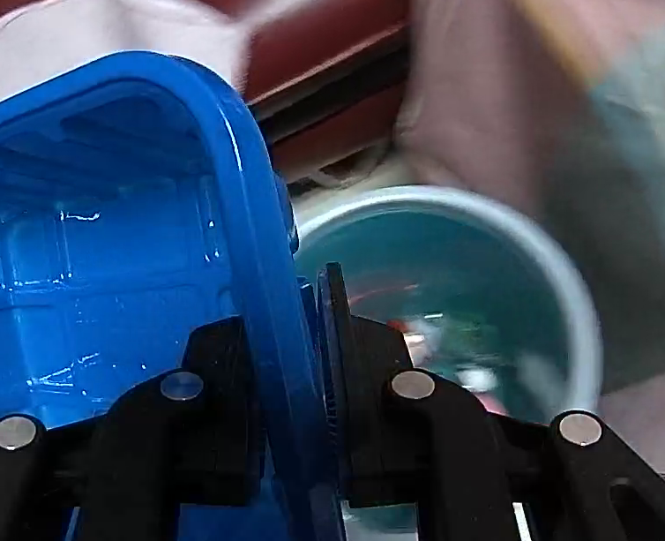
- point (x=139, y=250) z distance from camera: 159 millimetres.
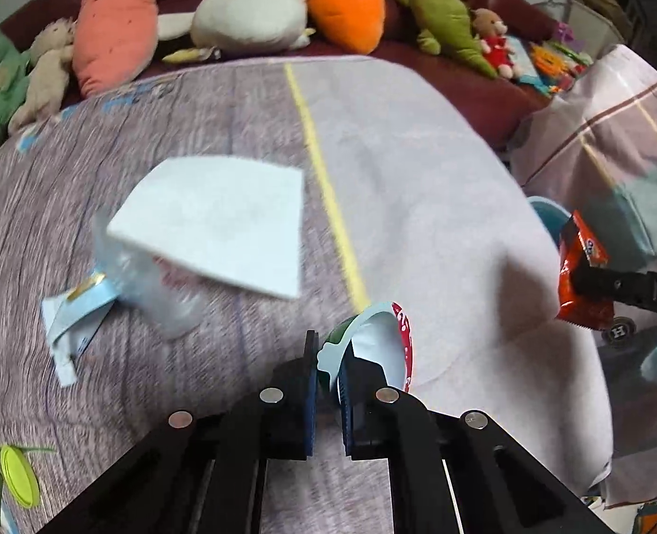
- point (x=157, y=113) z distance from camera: 297 millimetres.
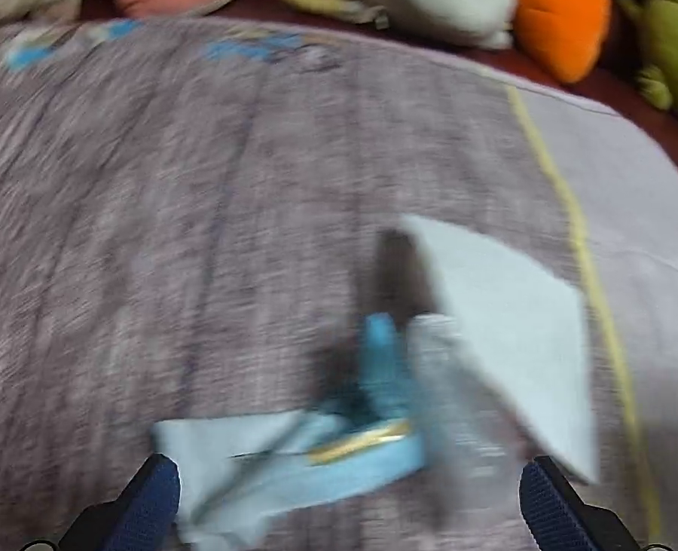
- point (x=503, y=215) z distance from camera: 303 millimetres.
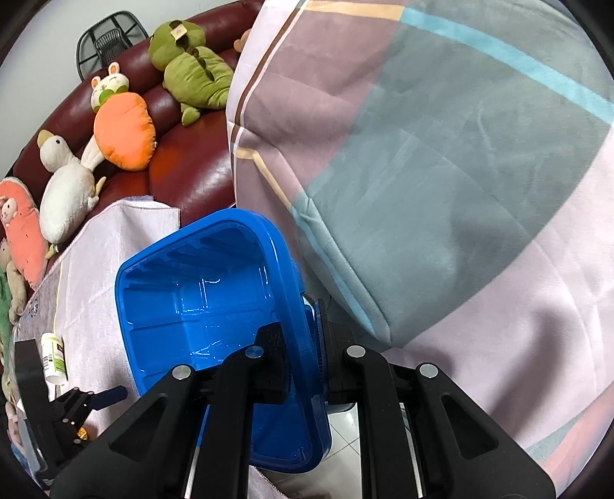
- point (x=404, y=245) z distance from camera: 134 millimetres.
